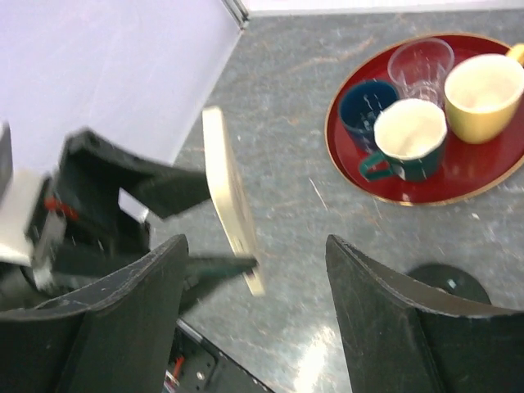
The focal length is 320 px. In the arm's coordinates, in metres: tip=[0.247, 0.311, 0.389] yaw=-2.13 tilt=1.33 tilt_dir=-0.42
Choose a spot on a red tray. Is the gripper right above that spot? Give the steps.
Red tray: at (473, 168)
Going straight down, the gripper lands at: (384, 309)
Error right in the picture: about 0.151 m
Error up in the picture: about 0.181 m
Picture right, in the arm's axes = (cos(yaw), sin(yaw)) = (cos(-2.13), sin(-2.13)) = (-0.531, -0.848)
Picture up, in the arm's axes = (-sin(yaw), cos(yaw)) = (0.848, -0.531)
Move = error right * picture right + error up * picture up = 0.151 * (-0.531, -0.848) + 0.181 * (0.848, -0.531) = (0.073, -0.224) m
New position = tip + move = (0.247, 0.311) + (0.073, -0.224) = (0.320, 0.087) m
Length of the move = sqrt(0.073^2 + (-0.224)^2) = 0.236 m
Lined up (within 0.02 m)? 0.236 >= 0.02, so no
